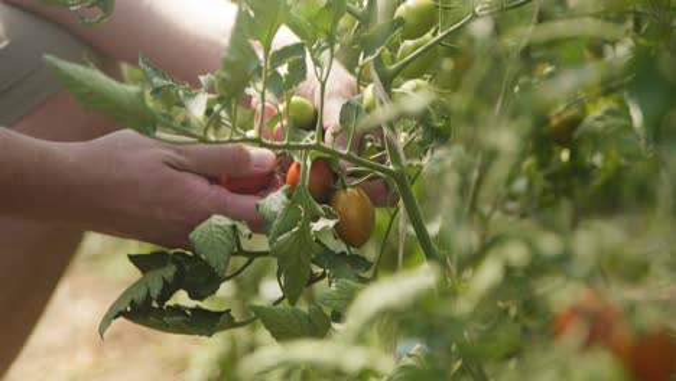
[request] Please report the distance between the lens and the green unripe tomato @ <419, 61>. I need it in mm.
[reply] 1374
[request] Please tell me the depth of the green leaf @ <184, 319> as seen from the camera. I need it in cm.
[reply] 129.2
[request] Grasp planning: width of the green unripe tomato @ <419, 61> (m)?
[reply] 0.041
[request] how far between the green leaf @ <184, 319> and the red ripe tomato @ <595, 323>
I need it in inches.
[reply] 16.7
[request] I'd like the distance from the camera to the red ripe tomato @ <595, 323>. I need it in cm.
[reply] 96.8
